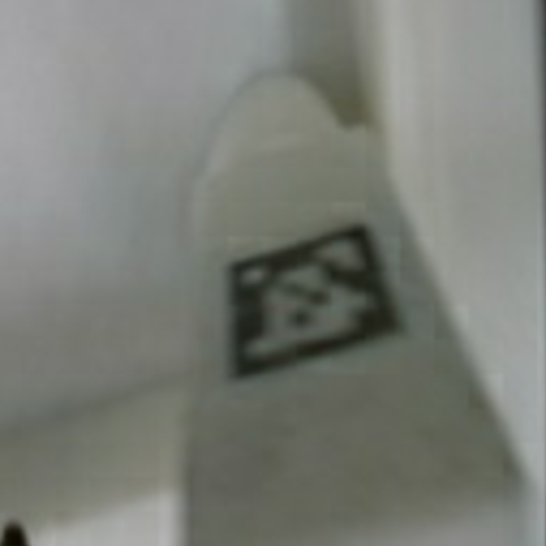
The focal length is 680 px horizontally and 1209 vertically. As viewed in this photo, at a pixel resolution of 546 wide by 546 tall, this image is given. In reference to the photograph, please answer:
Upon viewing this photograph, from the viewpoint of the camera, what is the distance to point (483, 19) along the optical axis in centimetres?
11.5

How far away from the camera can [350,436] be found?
0.07 metres

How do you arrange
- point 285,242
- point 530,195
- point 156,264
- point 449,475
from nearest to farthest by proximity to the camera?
point 449,475 → point 285,242 → point 530,195 → point 156,264

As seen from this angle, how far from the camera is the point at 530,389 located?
131mm

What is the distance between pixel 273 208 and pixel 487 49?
41 mm

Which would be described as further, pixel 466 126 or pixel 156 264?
pixel 156 264

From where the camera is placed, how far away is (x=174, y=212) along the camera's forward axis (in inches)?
5.57

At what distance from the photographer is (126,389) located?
149 mm

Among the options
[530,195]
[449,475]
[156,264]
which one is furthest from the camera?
[156,264]

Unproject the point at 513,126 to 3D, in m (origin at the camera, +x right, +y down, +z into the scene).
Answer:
(0.042, -0.014, 0.119)

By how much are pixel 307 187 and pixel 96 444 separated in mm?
60

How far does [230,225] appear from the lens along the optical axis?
0.345 feet

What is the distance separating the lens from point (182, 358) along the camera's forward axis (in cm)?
14.9

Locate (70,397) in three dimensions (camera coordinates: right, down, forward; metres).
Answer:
(-0.044, 0.015, 0.148)

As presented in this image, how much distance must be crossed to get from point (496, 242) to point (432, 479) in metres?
0.07

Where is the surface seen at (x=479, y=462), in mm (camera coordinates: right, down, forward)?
(19, 10, 64)

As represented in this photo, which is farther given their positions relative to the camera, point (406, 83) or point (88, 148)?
point (88, 148)

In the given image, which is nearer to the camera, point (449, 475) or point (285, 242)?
point (449, 475)

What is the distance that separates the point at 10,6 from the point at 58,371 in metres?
0.04

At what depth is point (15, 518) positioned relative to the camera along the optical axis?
0.13 meters

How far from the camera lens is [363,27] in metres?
0.13

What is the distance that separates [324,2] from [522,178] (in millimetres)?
42
